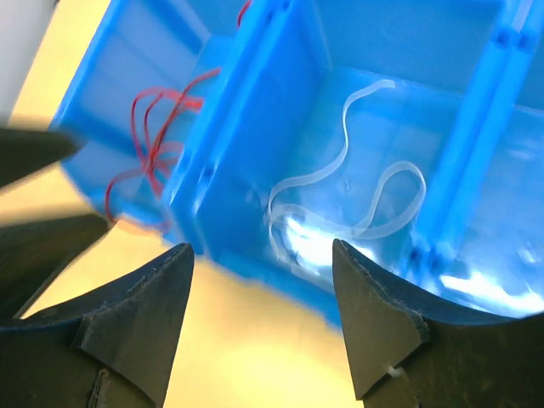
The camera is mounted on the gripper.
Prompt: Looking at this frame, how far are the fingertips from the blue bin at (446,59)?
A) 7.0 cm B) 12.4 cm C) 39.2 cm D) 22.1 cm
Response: D)

